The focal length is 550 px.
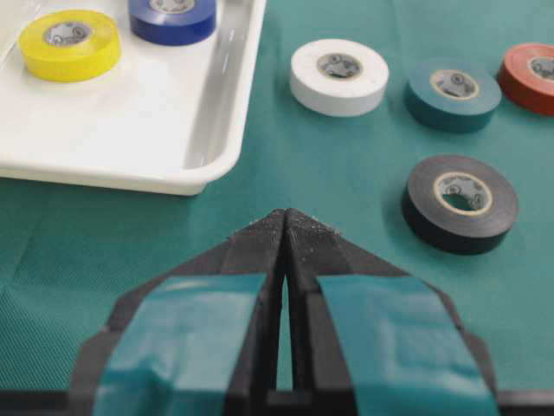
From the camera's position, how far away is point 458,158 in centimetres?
38.0

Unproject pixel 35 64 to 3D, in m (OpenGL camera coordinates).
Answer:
(-0.176, 0.106, -0.416)

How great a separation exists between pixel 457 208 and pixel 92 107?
0.269 metres

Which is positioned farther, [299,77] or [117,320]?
[299,77]

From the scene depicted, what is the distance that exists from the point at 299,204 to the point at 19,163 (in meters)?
0.172

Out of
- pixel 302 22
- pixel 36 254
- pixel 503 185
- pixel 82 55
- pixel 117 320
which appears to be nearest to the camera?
pixel 117 320

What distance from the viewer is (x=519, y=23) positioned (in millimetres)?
531

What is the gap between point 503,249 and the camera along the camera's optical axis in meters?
0.348

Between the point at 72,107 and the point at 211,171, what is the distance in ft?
0.474

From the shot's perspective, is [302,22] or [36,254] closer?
[36,254]

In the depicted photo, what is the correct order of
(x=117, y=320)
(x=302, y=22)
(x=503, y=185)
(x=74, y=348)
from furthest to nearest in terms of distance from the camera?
(x=302, y=22)
(x=503, y=185)
(x=74, y=348)
(x=117, y=320)

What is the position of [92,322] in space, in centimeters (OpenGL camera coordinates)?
(-9.4, -6.3, -29.5)

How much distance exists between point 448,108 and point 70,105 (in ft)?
0.923

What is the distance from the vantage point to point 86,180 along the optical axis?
1.108 ft

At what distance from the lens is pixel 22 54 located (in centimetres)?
41.9

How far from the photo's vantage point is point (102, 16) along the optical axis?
0.450 metres

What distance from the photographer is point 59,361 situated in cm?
28.0

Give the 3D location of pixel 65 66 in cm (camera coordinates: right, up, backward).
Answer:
(-15.1, 10.4, -41.2)

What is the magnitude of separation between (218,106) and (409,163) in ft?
0.483

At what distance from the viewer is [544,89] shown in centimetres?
43.1

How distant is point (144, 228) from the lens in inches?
13.34

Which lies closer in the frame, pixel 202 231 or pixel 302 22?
pixel 202 231

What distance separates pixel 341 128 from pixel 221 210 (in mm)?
120
